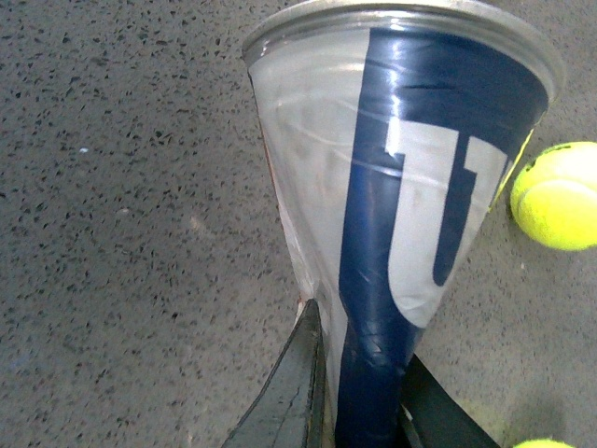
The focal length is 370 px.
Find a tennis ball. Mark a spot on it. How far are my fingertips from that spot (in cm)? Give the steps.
Where the fingertips would meet: at (328, 312), depth ≈ 10.0 cm
Tennis ball: at (554, 190), depth ≈ 21.6 cm
Ahead = object depth − fingertip depth = 21.6 − 10.0 = 11.6 cm
Right of the fingertips ≈ 14.2 cm
Down from the fingertips ≈ -4.5 cm
Straight-line distance = √(ahead² + right² + down²) = √(11.6² + 14.2² + (-4.5)²) = 18.9 cm
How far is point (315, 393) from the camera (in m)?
0.067
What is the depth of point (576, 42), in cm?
30.5
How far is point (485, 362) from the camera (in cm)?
25.0
